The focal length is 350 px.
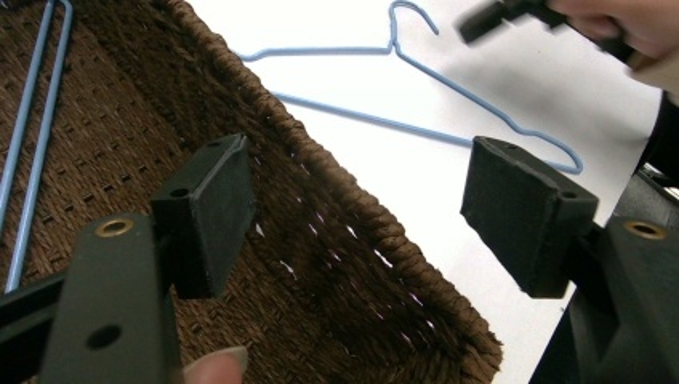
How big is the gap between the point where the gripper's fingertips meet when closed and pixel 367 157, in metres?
0.175

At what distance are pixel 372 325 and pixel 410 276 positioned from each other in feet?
0.188

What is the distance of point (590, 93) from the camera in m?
0.415

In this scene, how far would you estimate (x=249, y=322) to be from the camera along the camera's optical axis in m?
0.194

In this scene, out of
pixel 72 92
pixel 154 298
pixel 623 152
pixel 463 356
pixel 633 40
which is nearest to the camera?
pixel 154 298

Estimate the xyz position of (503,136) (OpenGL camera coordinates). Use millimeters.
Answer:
(160, 54, -338)

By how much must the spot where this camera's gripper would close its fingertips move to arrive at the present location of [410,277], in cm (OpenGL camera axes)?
(1.8, -3.2, -0.2)

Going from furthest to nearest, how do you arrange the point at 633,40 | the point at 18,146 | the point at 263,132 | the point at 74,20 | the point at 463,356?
the point at 633,40, the point at 74,20, the point at 18,146, the point at 263,132, the point at 463,356

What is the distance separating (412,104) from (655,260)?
279 mm

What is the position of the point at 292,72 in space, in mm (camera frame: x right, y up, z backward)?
(-42, 105, -306)

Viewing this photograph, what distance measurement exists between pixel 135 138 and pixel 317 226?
6.42 inches

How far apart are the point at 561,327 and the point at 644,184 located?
1.526 meters

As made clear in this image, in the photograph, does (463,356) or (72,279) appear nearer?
(72,279)

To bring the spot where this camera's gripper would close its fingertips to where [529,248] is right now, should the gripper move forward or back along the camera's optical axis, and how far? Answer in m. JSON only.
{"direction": "back", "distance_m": 0.023}

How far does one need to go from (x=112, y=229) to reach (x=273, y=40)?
28.5 cm

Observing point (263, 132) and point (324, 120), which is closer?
point (263, 132)

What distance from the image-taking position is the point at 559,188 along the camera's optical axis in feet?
0.258

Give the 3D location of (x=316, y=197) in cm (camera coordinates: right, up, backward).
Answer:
(-0.9, -0.2, -13.4)

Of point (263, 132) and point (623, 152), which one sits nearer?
point (263, 132)

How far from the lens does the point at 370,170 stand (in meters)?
0.274

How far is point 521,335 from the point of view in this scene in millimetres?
239

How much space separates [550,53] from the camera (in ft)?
1.437

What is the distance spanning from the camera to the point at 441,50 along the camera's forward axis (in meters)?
0.382

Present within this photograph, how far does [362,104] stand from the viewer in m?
0.308

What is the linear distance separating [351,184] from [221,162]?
0.145 feet

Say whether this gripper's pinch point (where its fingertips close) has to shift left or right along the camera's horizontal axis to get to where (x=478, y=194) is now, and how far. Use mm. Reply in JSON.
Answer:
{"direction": "right", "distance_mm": 38}

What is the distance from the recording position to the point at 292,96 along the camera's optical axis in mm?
291
